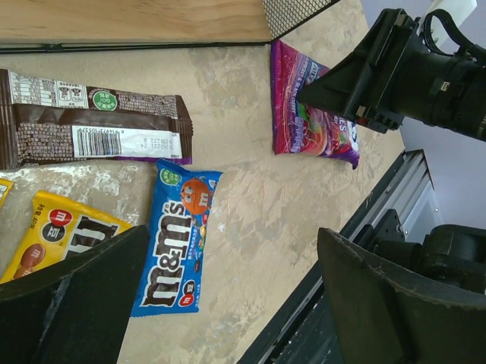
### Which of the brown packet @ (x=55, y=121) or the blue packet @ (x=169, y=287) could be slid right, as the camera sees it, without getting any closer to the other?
the blue packet

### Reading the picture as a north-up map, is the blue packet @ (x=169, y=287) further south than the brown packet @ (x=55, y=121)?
yes

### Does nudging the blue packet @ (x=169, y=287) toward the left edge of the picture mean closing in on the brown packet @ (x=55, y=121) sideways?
yes

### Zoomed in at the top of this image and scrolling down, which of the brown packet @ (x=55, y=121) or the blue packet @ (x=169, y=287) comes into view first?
the brown packet

